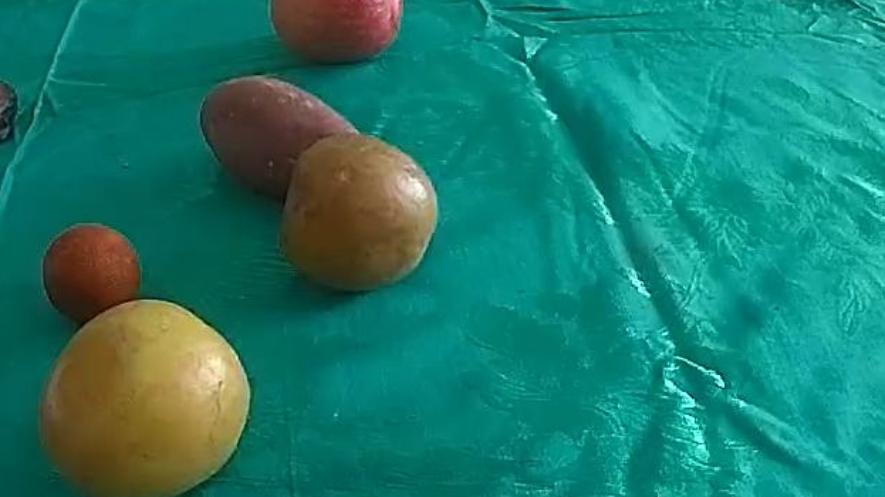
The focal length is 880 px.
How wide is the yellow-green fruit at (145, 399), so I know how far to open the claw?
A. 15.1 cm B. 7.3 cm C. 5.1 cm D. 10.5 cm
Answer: C
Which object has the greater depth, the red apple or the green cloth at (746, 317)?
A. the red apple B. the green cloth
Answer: A
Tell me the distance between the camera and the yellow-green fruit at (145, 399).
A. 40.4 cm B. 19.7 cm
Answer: B
